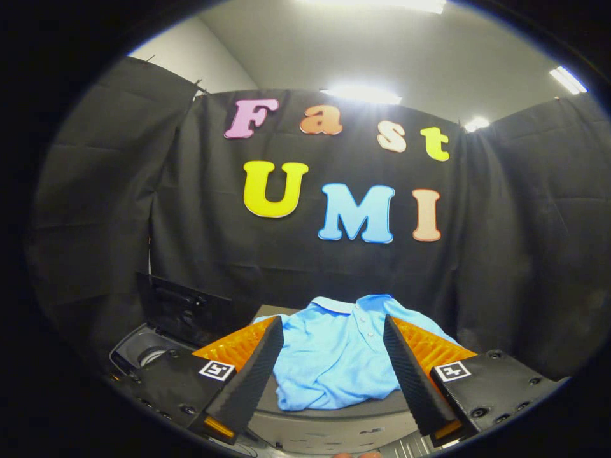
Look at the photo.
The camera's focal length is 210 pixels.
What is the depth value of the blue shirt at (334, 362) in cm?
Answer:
around 21.0 centimetres
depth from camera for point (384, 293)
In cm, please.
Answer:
around 91.2 centimetres
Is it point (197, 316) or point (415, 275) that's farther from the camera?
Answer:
point (415, 275)
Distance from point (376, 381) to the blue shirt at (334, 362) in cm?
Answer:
around 6.3 centimetres
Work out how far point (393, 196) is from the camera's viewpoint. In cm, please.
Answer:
around 93.0 centimetres
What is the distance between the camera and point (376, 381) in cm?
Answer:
around 16.3 centimetres
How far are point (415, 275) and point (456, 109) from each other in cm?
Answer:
around 247.2 centimetres
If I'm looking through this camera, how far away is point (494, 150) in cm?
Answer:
around 73.6 centimetres
